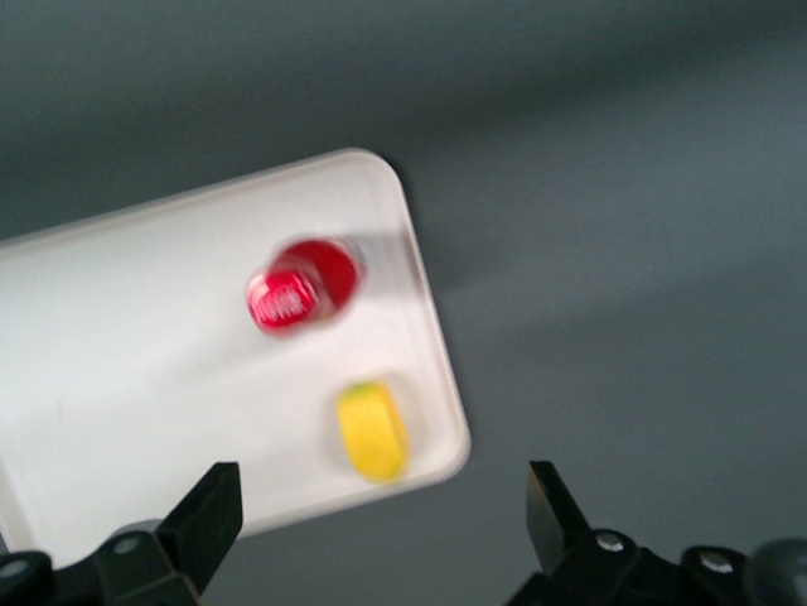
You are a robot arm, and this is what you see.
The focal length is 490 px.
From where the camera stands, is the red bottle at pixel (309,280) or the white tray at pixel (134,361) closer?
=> red bottle
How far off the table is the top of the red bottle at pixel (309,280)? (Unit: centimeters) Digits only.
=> 13.6
